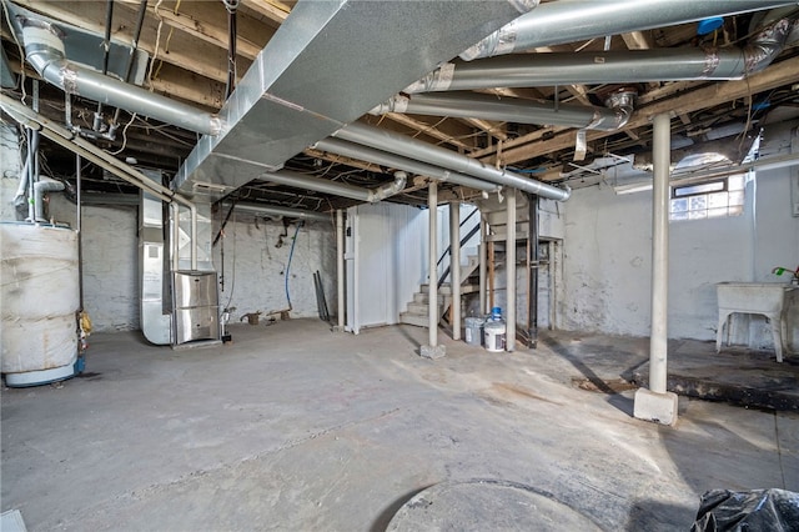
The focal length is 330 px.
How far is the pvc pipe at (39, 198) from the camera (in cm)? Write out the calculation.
Endpoints: (60, 181), (35, 221)
Actual size ≈ 41.5 cm
Size in the image = √((60 - 35)² + (221 - 181)²) = 47 px
Distance from the camera = focal length × actual size / size in the image = 330 × 41.5 / 47 = 291.4 cm
